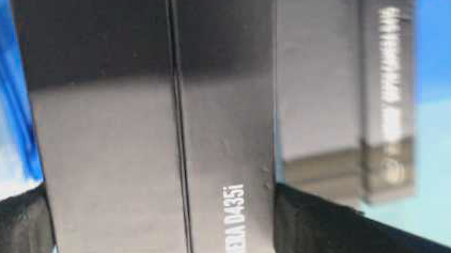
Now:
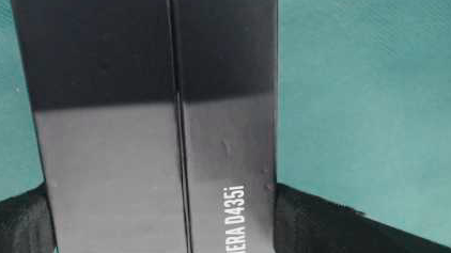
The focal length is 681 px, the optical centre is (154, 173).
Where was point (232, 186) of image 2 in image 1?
moved
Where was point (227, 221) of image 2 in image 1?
moved
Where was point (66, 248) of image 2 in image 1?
moved
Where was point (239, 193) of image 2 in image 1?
moved
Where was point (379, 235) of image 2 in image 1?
on the gripper
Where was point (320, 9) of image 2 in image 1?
out of view
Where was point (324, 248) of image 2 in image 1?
on the gripper
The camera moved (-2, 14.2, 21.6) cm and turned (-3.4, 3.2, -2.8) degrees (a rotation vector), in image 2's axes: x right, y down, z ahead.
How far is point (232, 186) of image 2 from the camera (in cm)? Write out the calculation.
Match in image 1: it moved, so can't triangulate
Estimated depth: about 15.3 cm
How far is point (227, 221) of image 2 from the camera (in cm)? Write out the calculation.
Match in image 1: it moved, so can't triangulate
Estimated depth: about 15.6 cm
